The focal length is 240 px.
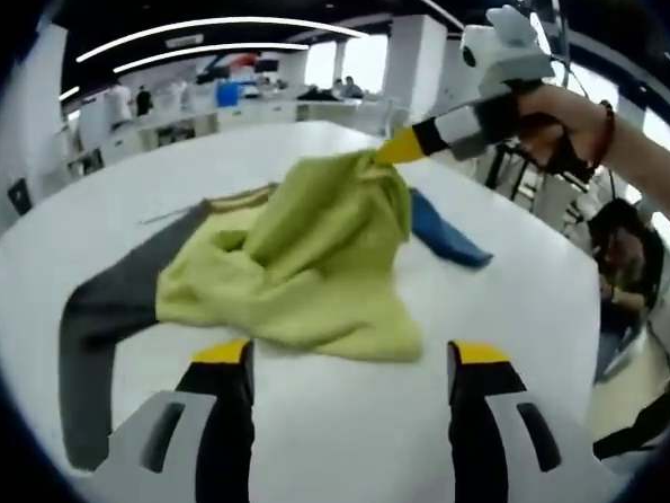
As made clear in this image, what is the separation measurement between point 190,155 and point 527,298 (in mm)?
807

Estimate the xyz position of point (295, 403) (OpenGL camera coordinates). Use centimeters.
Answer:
(-2.8, -10.4, -14.0)

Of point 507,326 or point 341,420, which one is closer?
point 341,420

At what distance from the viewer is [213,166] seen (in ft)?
1.569

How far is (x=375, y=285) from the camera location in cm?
22.6

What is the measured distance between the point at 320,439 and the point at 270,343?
3.32 inches

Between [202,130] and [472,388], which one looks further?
[202,130]

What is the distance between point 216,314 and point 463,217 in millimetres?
390

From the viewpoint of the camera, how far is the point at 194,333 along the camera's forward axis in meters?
0.172

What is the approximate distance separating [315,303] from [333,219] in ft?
0.245

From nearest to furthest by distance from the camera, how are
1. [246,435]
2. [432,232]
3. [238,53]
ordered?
[246,435] < [432,232] < [238,53]

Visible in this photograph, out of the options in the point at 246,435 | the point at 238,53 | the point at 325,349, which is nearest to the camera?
the point at 246,435

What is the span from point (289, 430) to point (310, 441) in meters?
0.015

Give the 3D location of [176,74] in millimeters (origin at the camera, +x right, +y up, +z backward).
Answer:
(-3782, 3983, -3448)

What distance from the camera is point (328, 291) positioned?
21.0cm

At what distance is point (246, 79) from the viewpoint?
440.1 centimetres

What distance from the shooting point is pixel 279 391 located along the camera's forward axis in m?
0.146

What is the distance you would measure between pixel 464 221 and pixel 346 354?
30.6 cm

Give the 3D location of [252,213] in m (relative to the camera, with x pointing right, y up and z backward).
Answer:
(-0.114, 0.051, -0.316)

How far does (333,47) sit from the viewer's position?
4349mm

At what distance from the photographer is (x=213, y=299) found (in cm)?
17.1

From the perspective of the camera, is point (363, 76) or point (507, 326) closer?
point (507, 326)

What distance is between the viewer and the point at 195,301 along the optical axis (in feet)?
0.602
